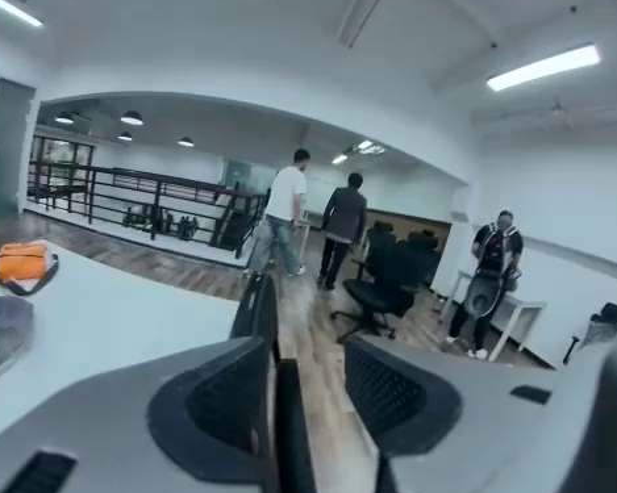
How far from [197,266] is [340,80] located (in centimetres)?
314.3

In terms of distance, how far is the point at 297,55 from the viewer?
201.4 cm

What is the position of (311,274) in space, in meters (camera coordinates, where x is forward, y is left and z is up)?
(3.165, -0.043, -0.445)

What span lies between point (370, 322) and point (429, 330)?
0.987 m

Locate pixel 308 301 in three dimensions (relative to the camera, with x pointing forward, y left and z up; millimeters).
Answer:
(2270, -1, -644)

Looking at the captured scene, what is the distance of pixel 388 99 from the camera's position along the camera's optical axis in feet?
7.616

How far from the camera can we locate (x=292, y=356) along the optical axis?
1364 mm

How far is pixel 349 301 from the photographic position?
2.505 metres

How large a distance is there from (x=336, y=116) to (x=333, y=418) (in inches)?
121.04

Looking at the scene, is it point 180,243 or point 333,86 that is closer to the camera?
point 333,86

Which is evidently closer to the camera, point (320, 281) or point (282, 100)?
point (282, 100)

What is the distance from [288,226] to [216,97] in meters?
2.018

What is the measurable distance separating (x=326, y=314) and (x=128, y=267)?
7.563 ft

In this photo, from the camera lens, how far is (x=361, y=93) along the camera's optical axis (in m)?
2.270

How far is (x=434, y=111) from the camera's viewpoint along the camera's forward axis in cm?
242.0

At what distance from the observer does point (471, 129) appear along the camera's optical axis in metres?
2.553

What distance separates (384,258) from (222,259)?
209.9cm

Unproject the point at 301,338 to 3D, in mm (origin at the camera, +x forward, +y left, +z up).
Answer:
(1602, 53, -781)

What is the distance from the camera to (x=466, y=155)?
2.696 metres

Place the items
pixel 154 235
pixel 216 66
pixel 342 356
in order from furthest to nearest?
pixel 154 235
pixel 216 66
pixel 342 356

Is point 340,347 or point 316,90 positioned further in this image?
point 316,90

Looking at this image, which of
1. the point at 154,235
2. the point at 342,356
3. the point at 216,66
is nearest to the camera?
the point at 342,356

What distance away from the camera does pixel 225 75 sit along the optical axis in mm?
2005
